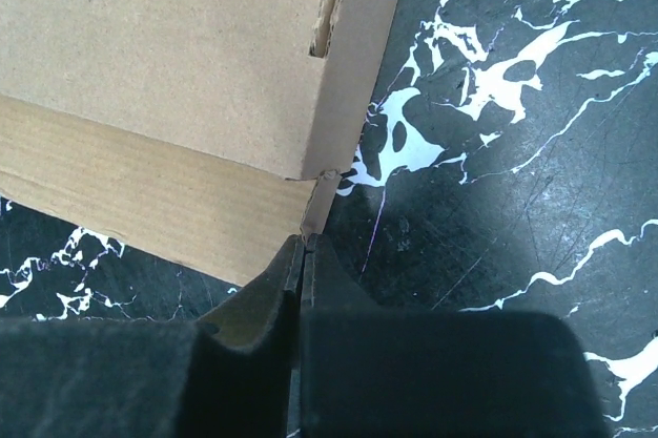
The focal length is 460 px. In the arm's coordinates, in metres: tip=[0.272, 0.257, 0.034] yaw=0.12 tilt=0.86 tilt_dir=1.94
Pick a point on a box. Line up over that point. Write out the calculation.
Box: pixel (138, 97)
Going straight down, the gripper lands at: (321, 236)
Offset right in the picture ~ -0.034 m
Offset up in the picture ~ 0.044 m
Picture right, in the arm's axes = (cos(yaw), sin(yaw)) = (cos(0.12), sin(0.12)) = (0.993, 0.120)
Picture up, in the arm's axes = (-sin(yaw), cos(yaw)) = (-0.120, 0.993)
Move = offset right * picture right + offset up * picture up = -0.034 * (0.993, 0.120) + 0.044 * (-0.120, 0.993) = (-0.039, 0.040) m
New position = tip + move = (0.272, 0.257) + (-0.039, 0.040) = (0.233, 0.297) m
Length of the move = sqrt((-0.039)**2 + 0.040**2) = 0.056 m
Lined up already (within 0.02 m)? 0.056 >= 0.02, so no
